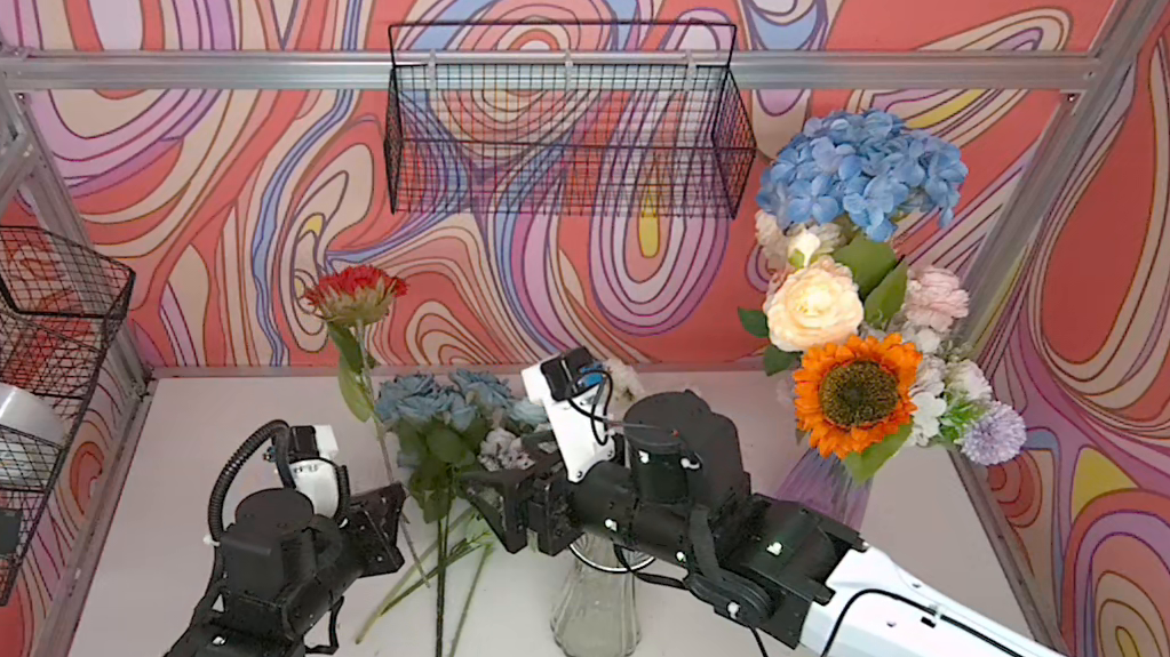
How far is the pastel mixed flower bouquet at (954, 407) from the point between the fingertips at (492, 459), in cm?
44.6
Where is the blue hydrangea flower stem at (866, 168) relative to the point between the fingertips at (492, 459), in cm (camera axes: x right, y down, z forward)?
33.6, -26.2, 4.5
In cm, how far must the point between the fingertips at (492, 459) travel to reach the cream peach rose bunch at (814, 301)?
31.2
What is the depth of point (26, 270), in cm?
98.6
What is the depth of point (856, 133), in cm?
78.3
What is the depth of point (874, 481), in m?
0.98
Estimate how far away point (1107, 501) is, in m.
0.95
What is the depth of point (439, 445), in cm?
101.3
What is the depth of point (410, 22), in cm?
91.9
